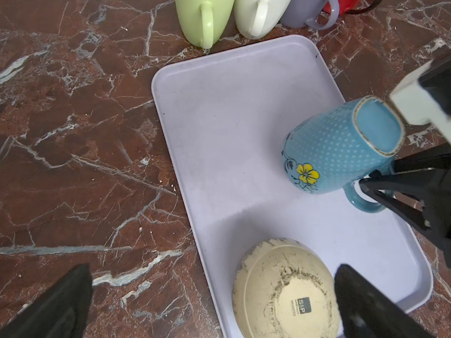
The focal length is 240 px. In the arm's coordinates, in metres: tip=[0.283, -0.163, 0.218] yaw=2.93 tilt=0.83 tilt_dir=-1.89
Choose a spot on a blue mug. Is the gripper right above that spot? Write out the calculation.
Blue mug: pixel (346, 143)
Spot straight below the gripper: (194, 254)
Gap right in the image ≈ 0.131 m
Gap up in the image ≈ 0.091 m
Image right, in the arm's axes = (cos(yaw), sin(yaw)) = (cos(2.93), sin(2.93)) = (-0.978, 0.210)
Image up, in the arm's axes = (-sin(yaw), cos(yaw)) = (-0.210, -0.978)
Move = gap right · image right + gap up · image up = 0.131 · (-0.978, 0.210) + 0.091 · (-0.210, -0.978) = (-0.147, -0.061) m
New position = tip + move = (0.283, -0.163) + (-0.147, -0.061) = (0.136, -0.224) m
Distance to move = √((-0.147)² + (-0.061)²) = 0.159 m
Lined up (within 0.02 m)? 0.159 ≥ 0.02, so no
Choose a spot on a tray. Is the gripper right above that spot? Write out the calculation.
Tray: pixel (232, 98)
Spot straight below the gripper: (194, 254)
Gap right in the image ≈ 0.052 m
Gap up in the image ≈ 0.197 m
Image right, in the arm's axes = (cos(yaw), sin(yaw)) = (cos(2.93), sin(2.93)) = (-0.978, 0.210)
Image up, in the arm's axes = (-sin(yaw), cos(yaw)) = (-0.210, -0.978)
Move = gap right · image right + gap up · image up = 0.052 · (-0.978, 0.210) + 0.197 · (-0.210, -0.978) = (-0.092, -0.182) m
New position = tip + move = (0.283, -0.163) + (-0.092, -0.182) = (0.191, -0.345) m
Distance to move = √((-0.092)² + (-0.182)²) = 0.204 m
Lined up (within 0.02 m)? 0.204 ≥ 0.02, so no
